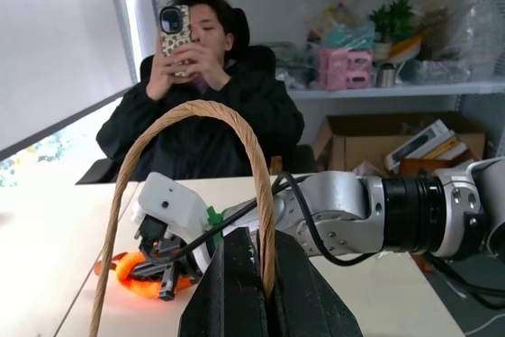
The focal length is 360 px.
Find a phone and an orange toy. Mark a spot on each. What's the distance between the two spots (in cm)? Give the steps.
Phone: at (174, 17), depth ≈ 84.7 cm
Orange toy: at (123, 261), depth ≈ 37.9 cm
Difference in the image plane ≈ 52.8 cm
Depth difference = 84.7 − 37.9 = 46.8 cm
Distance = √(difference in the image plane² + depth difference²) = √(52.8² + 46.8²) = 70.6 cm
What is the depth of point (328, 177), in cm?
27.7
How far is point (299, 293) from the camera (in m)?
0.066
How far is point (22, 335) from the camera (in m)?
0.372
